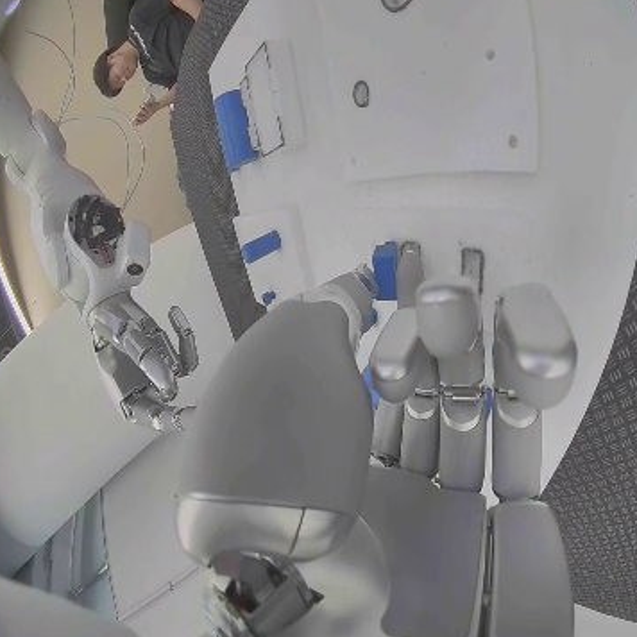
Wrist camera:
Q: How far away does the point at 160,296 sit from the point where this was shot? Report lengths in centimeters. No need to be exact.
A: 129 cm.
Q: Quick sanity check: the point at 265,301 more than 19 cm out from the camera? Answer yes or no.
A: Yes.
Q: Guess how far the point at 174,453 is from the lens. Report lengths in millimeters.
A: 1352 mm.
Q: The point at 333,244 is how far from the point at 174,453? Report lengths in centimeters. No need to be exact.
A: 167 cm.
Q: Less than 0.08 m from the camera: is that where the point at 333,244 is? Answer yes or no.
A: No.
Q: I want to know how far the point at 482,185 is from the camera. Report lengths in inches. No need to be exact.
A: 3 in.
